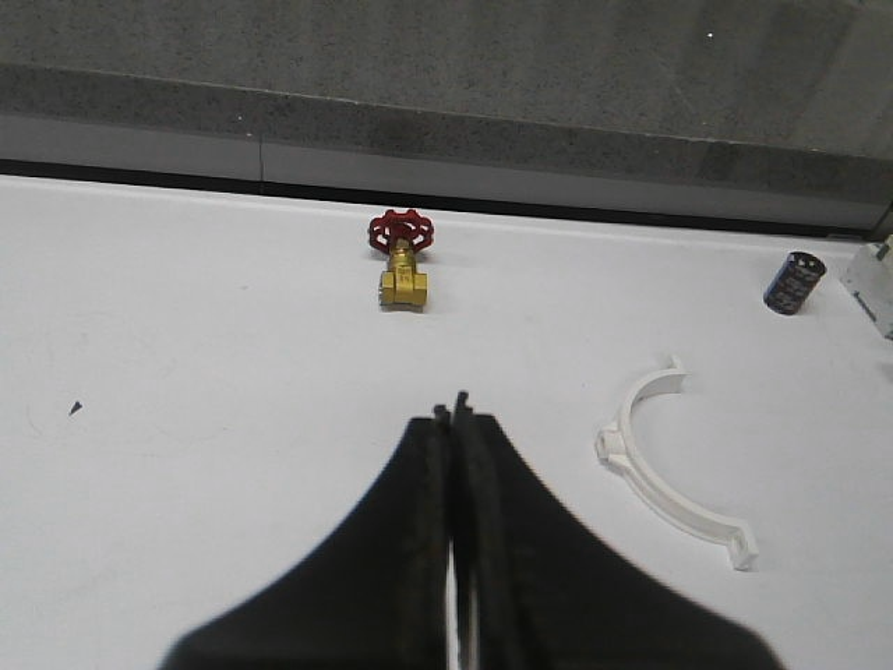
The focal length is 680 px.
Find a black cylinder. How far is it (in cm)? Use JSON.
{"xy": [801, 271], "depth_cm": 55.4}
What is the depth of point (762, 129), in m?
0.623
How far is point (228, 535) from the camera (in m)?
0.363
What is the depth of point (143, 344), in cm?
44.9
